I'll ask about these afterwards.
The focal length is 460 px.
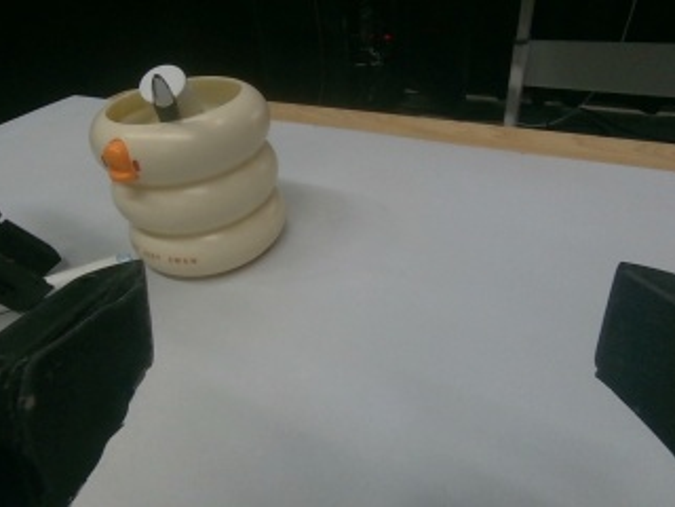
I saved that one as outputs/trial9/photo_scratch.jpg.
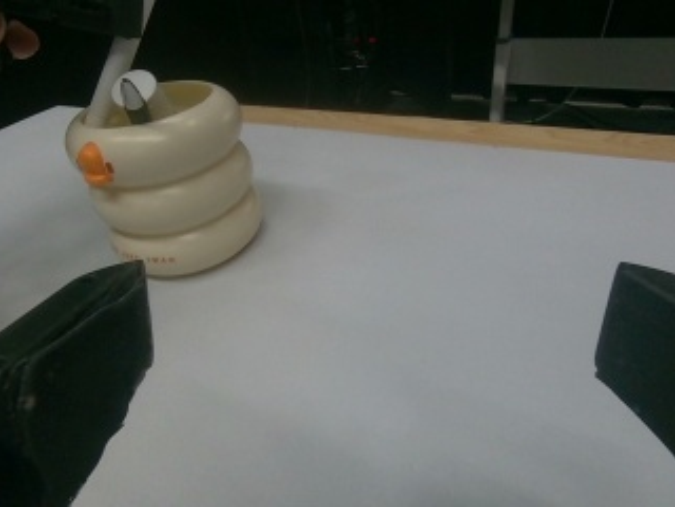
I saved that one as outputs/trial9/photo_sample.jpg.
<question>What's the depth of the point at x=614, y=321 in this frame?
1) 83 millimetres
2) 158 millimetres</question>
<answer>1)</answer>
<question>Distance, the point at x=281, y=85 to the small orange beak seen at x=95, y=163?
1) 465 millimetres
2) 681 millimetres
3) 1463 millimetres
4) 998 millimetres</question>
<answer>3)</answer>
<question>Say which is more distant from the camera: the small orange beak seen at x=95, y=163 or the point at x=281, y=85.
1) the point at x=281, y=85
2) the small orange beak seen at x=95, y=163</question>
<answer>1)</answer>
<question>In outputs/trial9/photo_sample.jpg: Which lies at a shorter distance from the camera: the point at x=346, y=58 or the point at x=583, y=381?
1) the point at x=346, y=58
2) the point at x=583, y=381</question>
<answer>2)</answer>
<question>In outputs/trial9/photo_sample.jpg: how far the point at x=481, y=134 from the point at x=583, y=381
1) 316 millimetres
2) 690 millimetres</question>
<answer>1)</answer>
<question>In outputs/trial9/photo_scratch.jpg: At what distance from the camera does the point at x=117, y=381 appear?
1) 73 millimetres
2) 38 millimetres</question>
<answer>1)</answer>
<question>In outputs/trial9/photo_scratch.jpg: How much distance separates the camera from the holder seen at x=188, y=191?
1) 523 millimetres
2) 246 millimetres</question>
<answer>2)</answer>
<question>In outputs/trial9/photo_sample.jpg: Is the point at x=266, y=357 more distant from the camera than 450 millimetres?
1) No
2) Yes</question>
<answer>1)</answer>
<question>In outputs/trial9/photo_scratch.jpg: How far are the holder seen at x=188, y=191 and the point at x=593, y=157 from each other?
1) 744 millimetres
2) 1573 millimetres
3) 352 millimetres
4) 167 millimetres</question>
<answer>3)</answer>
